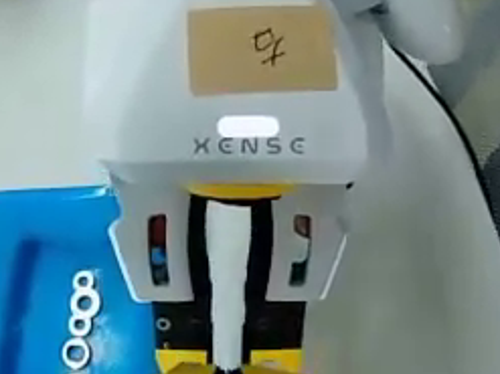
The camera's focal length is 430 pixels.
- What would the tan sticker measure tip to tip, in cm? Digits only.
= 2.4
